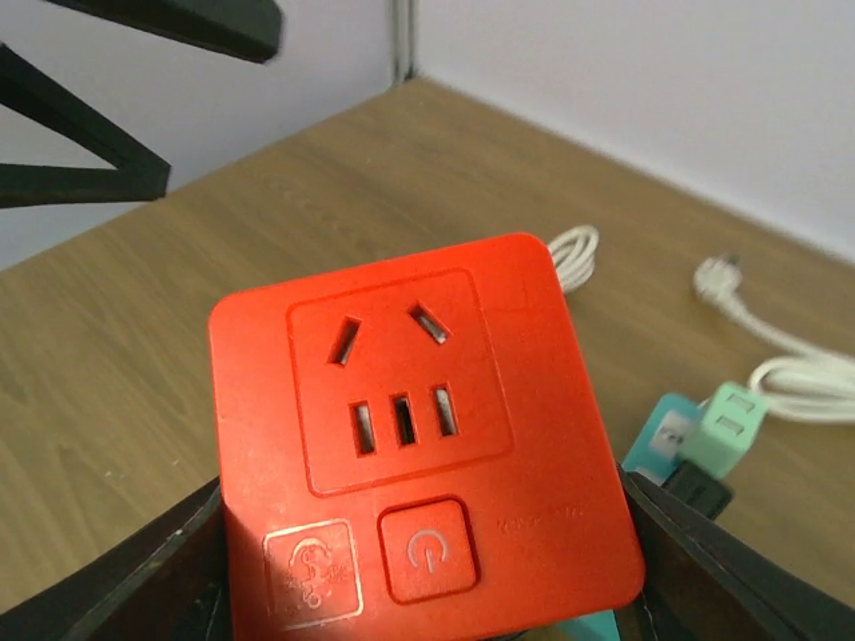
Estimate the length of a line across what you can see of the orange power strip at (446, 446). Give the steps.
True span ≈ 5.8 cm
Opposite edges: (224, 493), (598, 415)
Span in the image = √((598 - 224)² + (493 - 415)²) = 382 px
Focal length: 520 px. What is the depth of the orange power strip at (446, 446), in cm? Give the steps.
Depth = focal length · true span / span in the image = 520 · 5.8 / 382 = 7.9 cm
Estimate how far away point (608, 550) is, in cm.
7.3
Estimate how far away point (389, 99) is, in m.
0.665
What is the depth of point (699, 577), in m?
0.063
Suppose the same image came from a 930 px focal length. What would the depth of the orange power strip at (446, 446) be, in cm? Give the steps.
Depth = focal length · true span / span in the image = 930 · 5.8 / 382 = 14.1 cm
